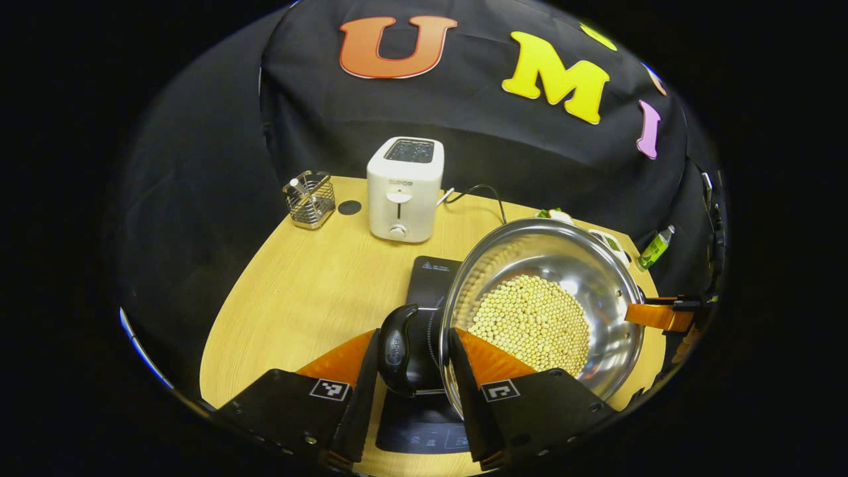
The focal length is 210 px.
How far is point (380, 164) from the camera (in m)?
0.29
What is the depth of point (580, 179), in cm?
53.2
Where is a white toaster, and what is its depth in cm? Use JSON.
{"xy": [407, 161], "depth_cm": 31.4}
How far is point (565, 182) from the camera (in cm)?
54.7
